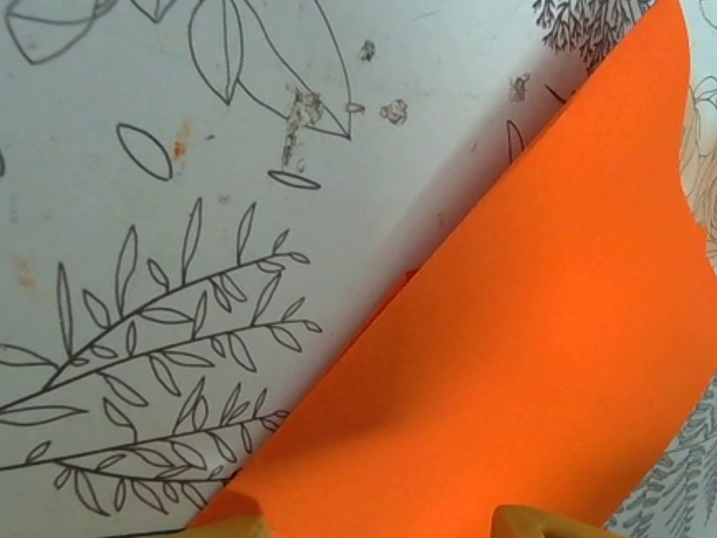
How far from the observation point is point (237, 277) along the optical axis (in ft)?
0.259

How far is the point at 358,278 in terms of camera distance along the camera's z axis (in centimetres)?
9.2

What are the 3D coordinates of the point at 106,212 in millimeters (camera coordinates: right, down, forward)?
(-26, -6, 67)

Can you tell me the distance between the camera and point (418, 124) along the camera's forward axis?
0.092 meters

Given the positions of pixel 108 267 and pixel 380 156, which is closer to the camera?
pixel 108 267

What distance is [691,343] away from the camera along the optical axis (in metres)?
0.165

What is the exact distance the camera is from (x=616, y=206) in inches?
4.93

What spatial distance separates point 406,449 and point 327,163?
50 mm

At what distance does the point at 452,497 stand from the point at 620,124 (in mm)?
74

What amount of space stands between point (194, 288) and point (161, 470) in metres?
0.023

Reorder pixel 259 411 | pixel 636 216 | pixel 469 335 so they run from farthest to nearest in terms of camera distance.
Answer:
pixel 636 216 > pixel 469 335 > pixel 259 411

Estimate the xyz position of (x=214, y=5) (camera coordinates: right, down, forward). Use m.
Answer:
(-0.015, -0.027, 0.069)

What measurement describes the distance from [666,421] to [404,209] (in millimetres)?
120

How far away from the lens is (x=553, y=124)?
4.20 inches

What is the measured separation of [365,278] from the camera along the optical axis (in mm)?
93

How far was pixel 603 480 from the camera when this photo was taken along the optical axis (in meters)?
0.158

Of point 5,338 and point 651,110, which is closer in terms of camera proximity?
point 5,338

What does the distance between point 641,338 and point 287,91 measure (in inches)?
4.26

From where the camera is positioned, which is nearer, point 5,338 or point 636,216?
point 5,338

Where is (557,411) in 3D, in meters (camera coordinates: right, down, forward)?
(0.041, 0.029, 0.132)

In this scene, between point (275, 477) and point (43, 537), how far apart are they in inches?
1.19

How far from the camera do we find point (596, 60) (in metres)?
0.115

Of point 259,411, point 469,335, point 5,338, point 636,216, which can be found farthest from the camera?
point 636,216
